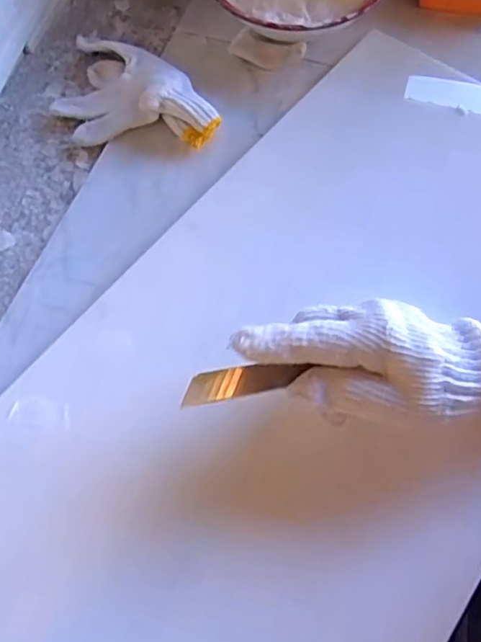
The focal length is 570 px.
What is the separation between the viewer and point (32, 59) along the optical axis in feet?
1.817

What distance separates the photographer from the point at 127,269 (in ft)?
1.461

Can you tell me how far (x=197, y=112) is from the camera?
0.468 m

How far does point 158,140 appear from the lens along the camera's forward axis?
1.593 ft

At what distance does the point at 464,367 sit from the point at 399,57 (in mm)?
321

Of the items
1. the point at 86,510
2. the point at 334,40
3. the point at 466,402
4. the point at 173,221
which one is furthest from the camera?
the point at 334,40

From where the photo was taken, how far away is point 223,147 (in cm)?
48.1

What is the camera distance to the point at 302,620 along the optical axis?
0.348 metres

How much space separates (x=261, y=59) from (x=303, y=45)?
1.62 inches

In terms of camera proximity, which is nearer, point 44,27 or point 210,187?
point 210,187

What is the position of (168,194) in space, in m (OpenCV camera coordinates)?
(-0.059, -0.104, 0.465)

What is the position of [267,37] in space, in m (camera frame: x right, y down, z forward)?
(0.025, -0.263, 0.506)

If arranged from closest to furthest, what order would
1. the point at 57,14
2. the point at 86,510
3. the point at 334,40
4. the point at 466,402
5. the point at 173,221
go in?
1. the point at 466,402
2. the point at 86,510
3. the point at 173,221
4. the point at 334,40
5. the point at 57,14

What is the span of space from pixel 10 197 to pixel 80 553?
0.956ft

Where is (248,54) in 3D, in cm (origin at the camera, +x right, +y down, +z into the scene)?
(0.7, -24.9, 51.0)

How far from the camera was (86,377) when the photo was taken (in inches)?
15.82

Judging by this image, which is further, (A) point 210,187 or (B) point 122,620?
(A) point 210,187

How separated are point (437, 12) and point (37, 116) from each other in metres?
0.398

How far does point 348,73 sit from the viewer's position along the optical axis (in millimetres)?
483

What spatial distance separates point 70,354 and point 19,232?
13.3 centimetres

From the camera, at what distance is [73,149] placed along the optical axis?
501 mm

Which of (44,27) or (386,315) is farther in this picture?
(44,27)

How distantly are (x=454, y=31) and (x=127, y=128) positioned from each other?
1.099ft
